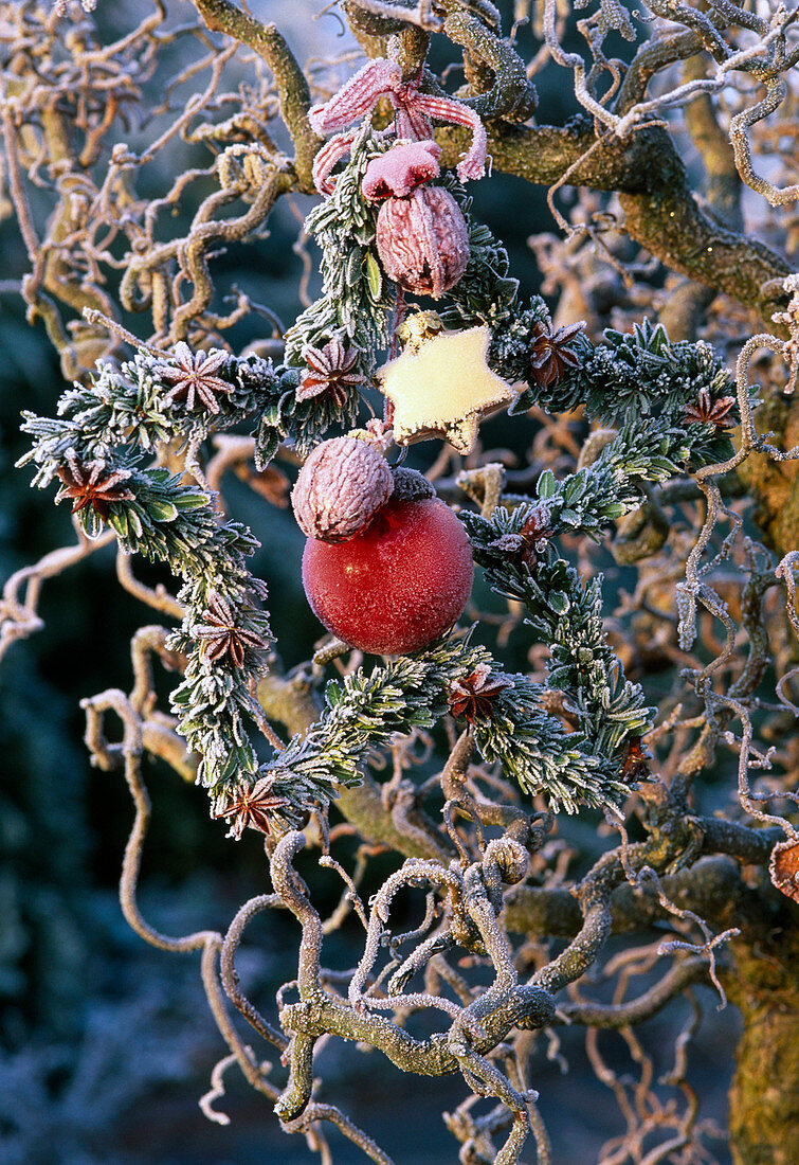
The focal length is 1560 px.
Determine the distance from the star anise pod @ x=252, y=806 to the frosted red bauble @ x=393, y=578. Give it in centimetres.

9.7 cm

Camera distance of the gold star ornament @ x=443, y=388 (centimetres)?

55.9 cm

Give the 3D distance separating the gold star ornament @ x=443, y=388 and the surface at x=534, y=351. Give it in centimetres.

5.2 cm

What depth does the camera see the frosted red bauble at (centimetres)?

55.0 cm

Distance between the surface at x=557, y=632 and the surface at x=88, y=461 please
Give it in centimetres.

19.8 cm

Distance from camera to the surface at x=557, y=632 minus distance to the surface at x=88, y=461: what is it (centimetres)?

8.7 cm

